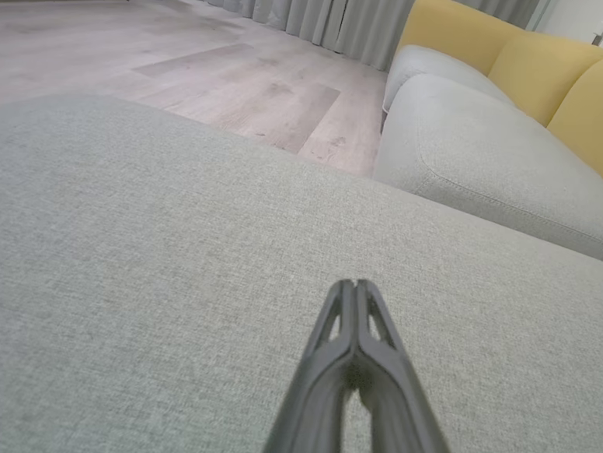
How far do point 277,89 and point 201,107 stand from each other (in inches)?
22.76

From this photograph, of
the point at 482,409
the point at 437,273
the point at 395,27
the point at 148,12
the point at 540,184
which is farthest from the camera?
the point at 395,27

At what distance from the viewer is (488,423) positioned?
0.544 ft

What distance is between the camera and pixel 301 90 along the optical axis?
2045 millimetres

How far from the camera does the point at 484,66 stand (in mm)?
2435

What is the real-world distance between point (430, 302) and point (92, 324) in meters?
0.18

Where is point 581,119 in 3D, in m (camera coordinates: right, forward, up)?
(0.951, 1.205, 0.371)

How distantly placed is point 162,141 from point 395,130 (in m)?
0.74

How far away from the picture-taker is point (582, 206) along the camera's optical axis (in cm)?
60.8

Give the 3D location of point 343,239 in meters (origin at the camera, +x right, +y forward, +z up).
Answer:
(0.030, 0.269, -0.009)

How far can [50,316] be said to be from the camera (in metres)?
0.17

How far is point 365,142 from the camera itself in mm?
1670

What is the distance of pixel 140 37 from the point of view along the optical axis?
6.444 ft

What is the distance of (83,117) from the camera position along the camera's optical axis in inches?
13.97

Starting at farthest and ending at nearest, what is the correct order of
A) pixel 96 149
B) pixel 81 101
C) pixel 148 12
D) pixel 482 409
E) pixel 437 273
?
pixel 148 12 → pixel 81 101 → pixel 96 149 → pixel 437 273 → pixel 482 409

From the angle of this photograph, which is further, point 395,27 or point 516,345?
point 395,27

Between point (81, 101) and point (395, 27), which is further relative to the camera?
point (395, 27)

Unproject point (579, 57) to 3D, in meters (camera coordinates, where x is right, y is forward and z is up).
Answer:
(1.070, 1.381, 0.659)

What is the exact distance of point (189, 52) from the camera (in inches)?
79.07

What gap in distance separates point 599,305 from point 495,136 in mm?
611

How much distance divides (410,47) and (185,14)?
1523 millimetres

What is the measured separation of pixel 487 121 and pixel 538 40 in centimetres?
133.6

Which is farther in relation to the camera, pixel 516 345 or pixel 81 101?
pixel 81 101
